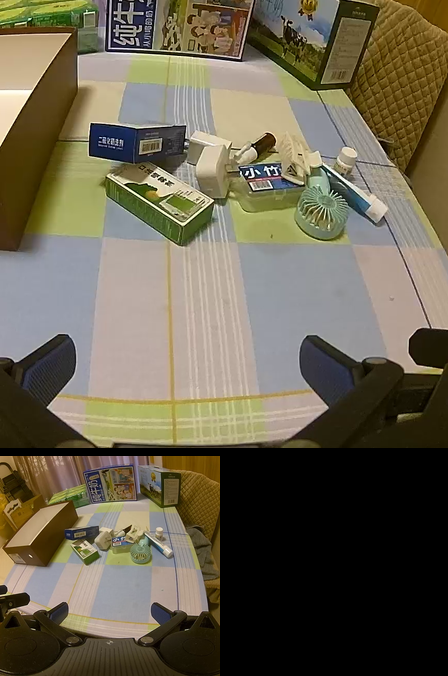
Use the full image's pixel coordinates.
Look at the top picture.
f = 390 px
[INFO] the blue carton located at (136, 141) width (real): 4 cm
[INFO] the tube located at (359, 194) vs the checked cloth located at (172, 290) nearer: the checked cloth
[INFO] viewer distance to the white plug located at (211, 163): 43 cm
